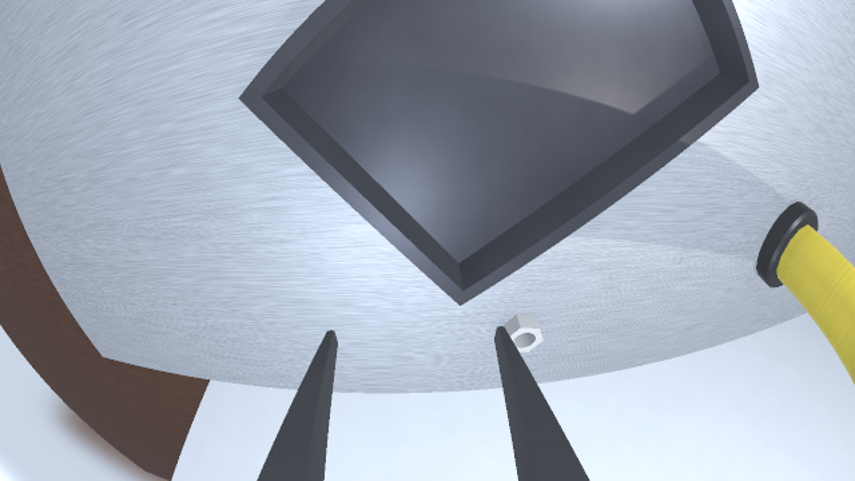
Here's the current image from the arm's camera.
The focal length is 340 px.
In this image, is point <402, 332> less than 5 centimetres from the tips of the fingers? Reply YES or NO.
NO

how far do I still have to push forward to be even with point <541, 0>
8.0 centimetres

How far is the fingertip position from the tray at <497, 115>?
10.8 centimetres

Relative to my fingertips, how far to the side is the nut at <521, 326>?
right: 7.1 centimetres

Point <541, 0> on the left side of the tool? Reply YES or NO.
NO

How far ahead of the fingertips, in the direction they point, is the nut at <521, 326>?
6.0 centimetres

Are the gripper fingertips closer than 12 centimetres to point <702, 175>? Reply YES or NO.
NO

